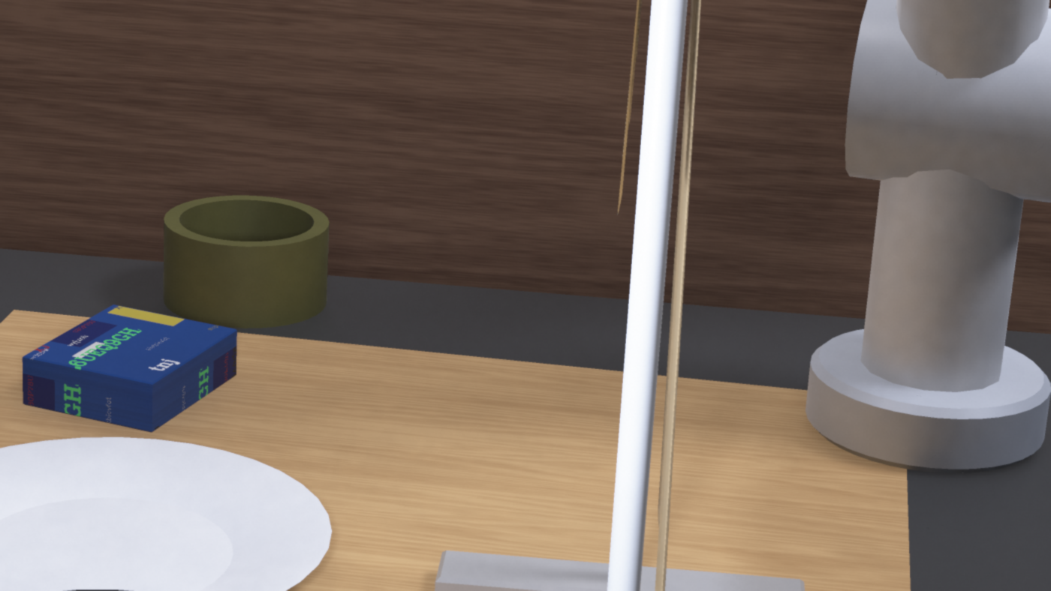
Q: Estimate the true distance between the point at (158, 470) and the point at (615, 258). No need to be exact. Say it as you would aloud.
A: Two feet.
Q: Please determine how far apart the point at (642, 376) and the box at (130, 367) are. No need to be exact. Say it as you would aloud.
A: Two feet.
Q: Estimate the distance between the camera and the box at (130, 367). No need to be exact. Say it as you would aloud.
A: Four feet.
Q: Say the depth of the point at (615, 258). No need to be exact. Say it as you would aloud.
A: Six feet.
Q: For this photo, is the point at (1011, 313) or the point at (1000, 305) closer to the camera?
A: The point at (1000, 305).
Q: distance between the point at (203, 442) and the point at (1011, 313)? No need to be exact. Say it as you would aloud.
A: Two feet.
